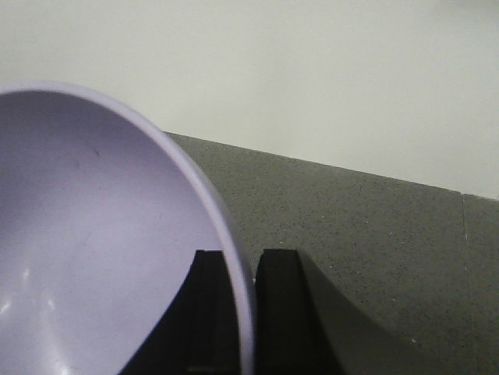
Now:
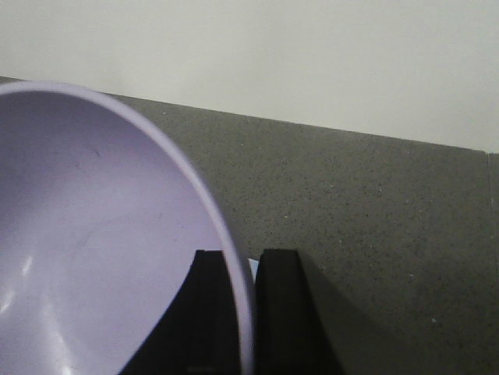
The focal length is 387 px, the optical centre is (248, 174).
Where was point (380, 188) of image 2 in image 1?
[366, 220]
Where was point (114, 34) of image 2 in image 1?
[126, 67]
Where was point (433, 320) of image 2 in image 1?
[413, 341]
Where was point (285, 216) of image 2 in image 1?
[281, 241]
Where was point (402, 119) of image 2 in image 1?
[387, 159]
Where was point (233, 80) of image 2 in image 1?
[234, 115]
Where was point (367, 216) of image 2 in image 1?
[355, 245]
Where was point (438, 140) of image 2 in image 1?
[419, 179]
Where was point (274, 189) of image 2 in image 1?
[270, 217]
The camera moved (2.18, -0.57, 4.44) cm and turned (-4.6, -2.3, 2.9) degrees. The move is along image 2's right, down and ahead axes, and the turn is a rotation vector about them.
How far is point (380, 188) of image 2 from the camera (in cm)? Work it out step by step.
Same point in image 1: (366, 220)
Lens distortion: small
With the camera's turn undone = (366, 220) rotated by (4.6, 2.3, -2.9) degrees = (384, 183)
Disparity in y = 183 - 188 = -5 px, too small to triangulate
Estimated depth ≈ 49.6 cm
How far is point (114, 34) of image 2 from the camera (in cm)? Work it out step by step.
Same point in image 1: (126, 67)
Lens distortion: small
With the camera's turn undone = (126, 67) rotated by (4.6, 2.3, -2.9) degrees = (134, 40)
Disparity in x = 134 - 114 = 20 px
Pixels from centre = 134 - 248 = -114 px
Depth = (focal length · move right - pixels from centre · move ahead) / disparity = (387 · 2.18 - (-114) · 4.44) / 20 = (843.66 - (-506.16)) / 20 = 1349.82 / 20 = 67.5 cm
